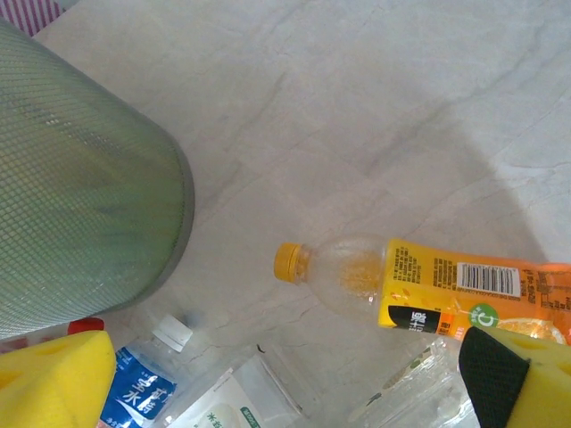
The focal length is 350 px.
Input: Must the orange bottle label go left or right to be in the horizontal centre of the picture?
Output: Left
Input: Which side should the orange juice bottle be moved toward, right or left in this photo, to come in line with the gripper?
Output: Left
